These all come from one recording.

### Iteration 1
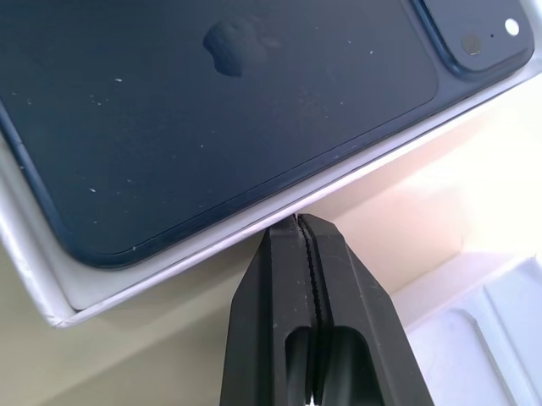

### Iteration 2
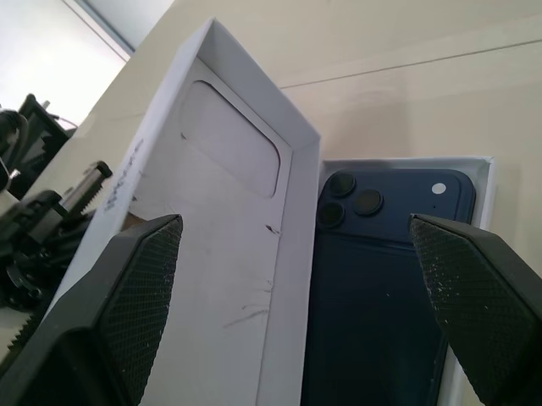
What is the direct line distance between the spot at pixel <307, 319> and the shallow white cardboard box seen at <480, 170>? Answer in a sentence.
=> The 3D distance between the spot at pixel <307, 319> and the shallow white cardboard box seen at <480, 170> comes to 4 in.
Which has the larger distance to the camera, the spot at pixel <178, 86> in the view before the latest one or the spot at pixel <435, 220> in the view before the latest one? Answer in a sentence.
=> Between the spot at pixel <178, 86> in the view before the latest one and the spot at pixel <435, 220> in the view before the latest one, the greater distance from the camera belongs to the spot at pixel <435, 220> in the view before the latest one.
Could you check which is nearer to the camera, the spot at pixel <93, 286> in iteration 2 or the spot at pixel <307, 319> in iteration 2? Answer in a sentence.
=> Comparing the spot at pixel <93, 286> in iteration 2 with the spot at pixel <307, 319> in iteration 2, the nearer to the camera is the spot at pixel <93, 286> in iteration 2.
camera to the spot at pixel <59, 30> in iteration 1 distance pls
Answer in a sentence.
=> Measured from the camera, the spot at pixel <59, 30> in iteration 1 is 3 in away.
